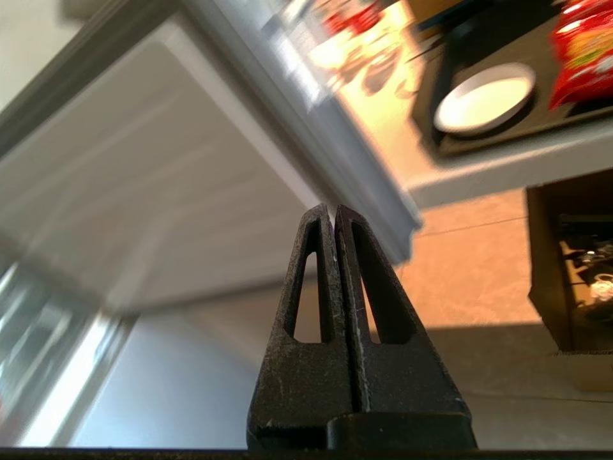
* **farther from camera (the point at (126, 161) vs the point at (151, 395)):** The point at (151, 395).
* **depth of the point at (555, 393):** 1004mm.
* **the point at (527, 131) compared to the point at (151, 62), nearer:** The point at (151, 62).
